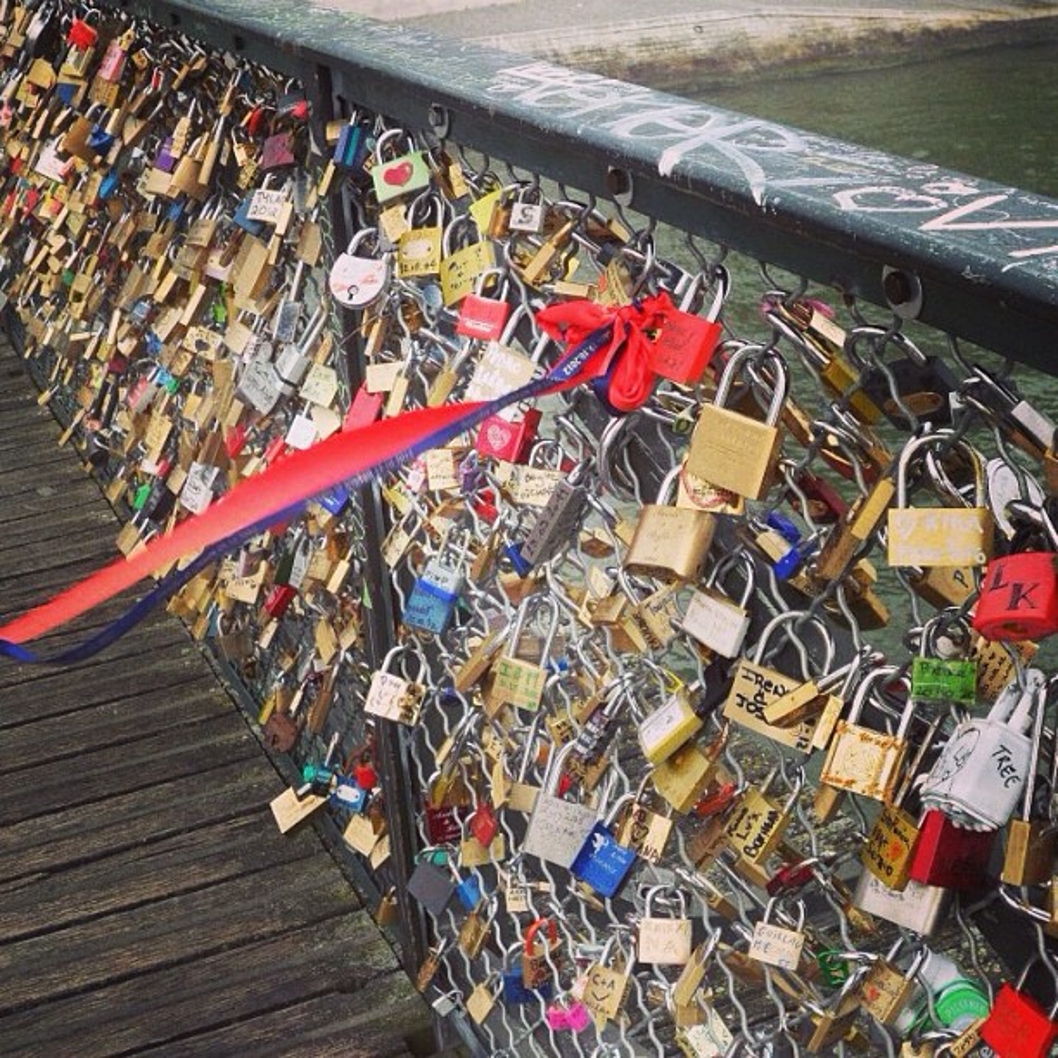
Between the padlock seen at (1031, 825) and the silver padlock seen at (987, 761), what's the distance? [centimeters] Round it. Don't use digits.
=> four centimetres
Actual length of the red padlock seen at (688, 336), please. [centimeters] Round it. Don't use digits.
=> six centimetres
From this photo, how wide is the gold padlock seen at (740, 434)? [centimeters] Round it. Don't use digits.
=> four centimetres
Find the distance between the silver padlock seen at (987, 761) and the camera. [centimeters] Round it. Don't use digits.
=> one hundred eleven centimetres
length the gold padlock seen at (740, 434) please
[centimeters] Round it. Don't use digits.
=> seven centimetres
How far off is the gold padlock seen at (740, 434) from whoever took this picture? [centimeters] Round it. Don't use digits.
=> one hundred twenty-two centimetres
